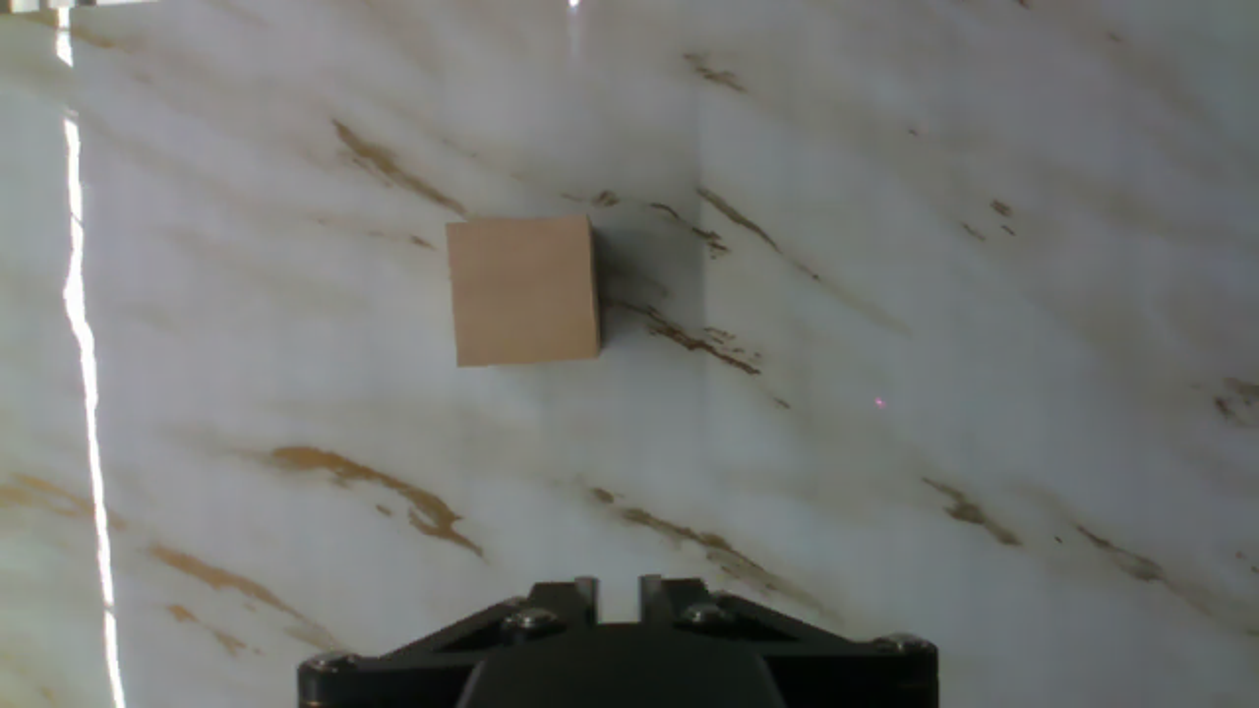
How wide is the block where the fingers would close on it?

5.6 centimetres.

